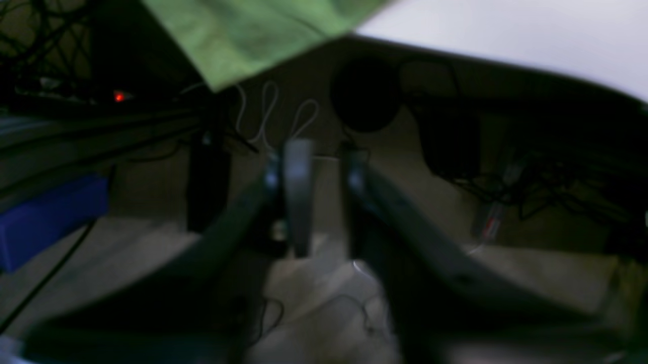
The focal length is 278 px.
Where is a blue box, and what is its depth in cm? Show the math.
Location: (46, 217)
Edge pixels: (37, 195), (62, 237)
Apparent size = √((62 - 37)² + (237 - 195)²) = 49 px
True size ≈ 4.1 cm
Distance from the camera = focal length × true size / apparent size = 278 × 4.1 / 49 = 23.3 cm
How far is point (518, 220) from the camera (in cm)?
96.2
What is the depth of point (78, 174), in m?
0.264
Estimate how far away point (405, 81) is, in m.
0.807
